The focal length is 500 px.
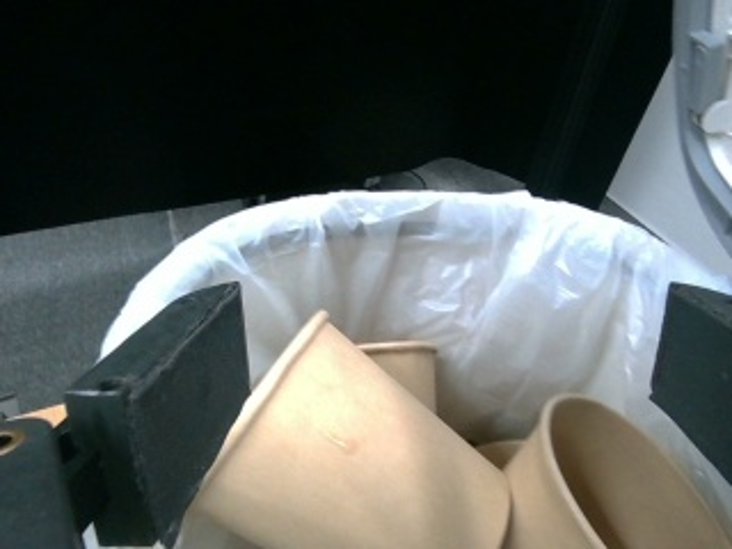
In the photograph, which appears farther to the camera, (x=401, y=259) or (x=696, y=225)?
(x=696, y=225)

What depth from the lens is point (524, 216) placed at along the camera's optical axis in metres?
0.210

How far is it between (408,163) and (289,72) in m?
0.469

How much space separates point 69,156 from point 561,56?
127.6cm

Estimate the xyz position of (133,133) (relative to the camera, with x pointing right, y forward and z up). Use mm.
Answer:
(-548, 1222, 334)

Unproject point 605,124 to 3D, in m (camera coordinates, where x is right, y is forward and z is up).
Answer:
(0.660, 1.317, 0.414)

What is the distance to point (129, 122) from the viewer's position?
3.932 ft

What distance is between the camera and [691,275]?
17.6 centimetres

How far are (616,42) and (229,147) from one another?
1020 mm

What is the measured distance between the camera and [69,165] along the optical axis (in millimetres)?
1229

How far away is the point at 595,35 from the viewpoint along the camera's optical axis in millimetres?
1181

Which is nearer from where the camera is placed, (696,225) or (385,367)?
(385,367)

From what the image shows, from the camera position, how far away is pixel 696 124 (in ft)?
0.577

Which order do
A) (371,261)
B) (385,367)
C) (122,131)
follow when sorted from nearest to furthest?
(385,367)
(371,261)
(122,131)

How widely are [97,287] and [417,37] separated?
3.458ft

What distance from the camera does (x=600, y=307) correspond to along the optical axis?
0.204 m

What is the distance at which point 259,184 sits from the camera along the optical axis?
4.662 feet

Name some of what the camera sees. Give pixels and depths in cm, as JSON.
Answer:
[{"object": "white bin liner", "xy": [440, 268], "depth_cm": 22.4}]
